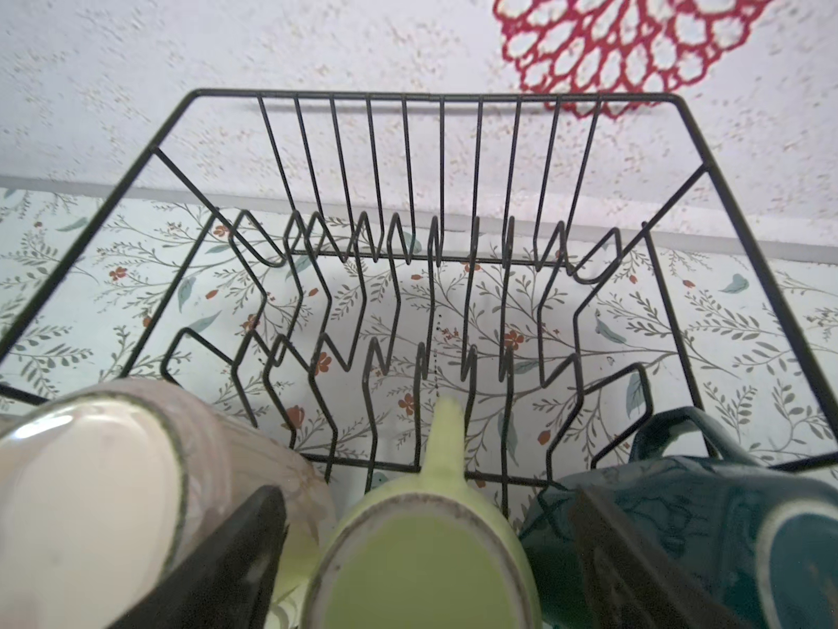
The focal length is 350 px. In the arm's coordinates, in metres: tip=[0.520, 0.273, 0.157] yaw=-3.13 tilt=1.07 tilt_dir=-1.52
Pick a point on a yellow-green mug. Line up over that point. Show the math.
Yellow-green mug: at (424, 562)
Where the gripper would land: (427, 508)
Gap right in the image ≈ 0.000 m
Gap up in the image ≈ -0.012 m
Image right, in the arm's axes = (cos(yaw), sin(yaw)) = (cos(-3.13), sin(-3.13)) = (-1.000, -0.012)
Image up, in the arm's axes = (-sin(yaw), cos(yaw)) = (0.012, -1.000)
Move = gap right × image right + gap up × image up = 0.000 × (-1.000, -0.012) + (-0.012) × (0.012, -1.000) = (0.000, 0.012) m
Goal = tip + move = (0.520, 0.273) + (0.000, 0.012) = (0.520, 0.285) m
Length of the move = √(0.000² + 0.012²) = 0.012 m
Lined up before the move (within 0.02 m)? 0.012 < 0.02, so yes
